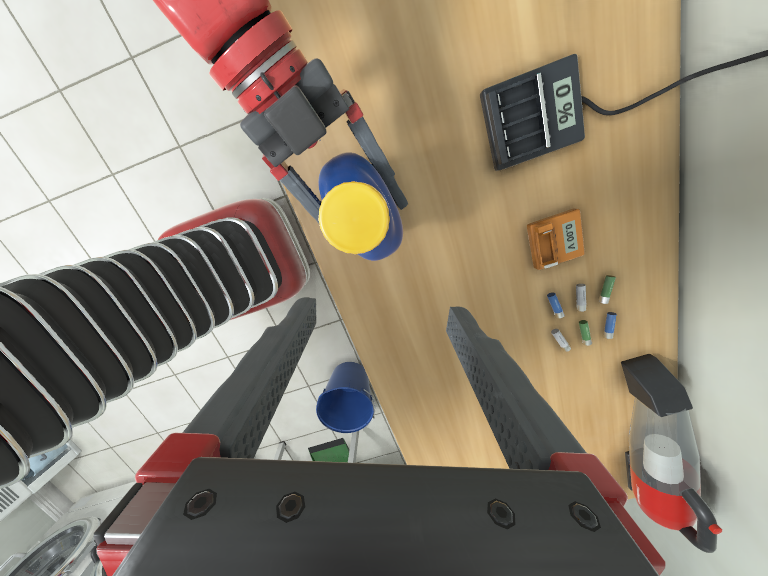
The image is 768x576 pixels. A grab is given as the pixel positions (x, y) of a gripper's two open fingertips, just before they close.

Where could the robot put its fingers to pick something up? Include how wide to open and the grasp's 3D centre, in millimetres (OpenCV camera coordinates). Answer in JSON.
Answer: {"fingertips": [[600, 307], [606, 268]], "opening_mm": 74, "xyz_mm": [389, 1, 494]}

